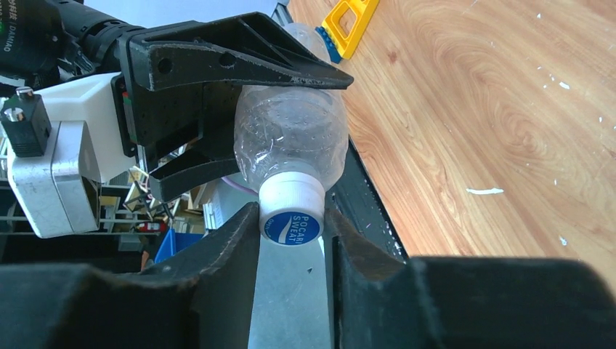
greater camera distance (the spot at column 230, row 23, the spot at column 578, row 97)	the spot at column 578, row 97
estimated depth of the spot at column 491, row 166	11.5 inches
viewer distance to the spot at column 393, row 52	15.9 inches
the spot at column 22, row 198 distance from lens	4.8 inches
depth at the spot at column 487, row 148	11.7 inches
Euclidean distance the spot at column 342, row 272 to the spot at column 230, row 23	6.4 inches
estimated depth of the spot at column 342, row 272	3.1 inches
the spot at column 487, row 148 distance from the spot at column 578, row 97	3.0 inches
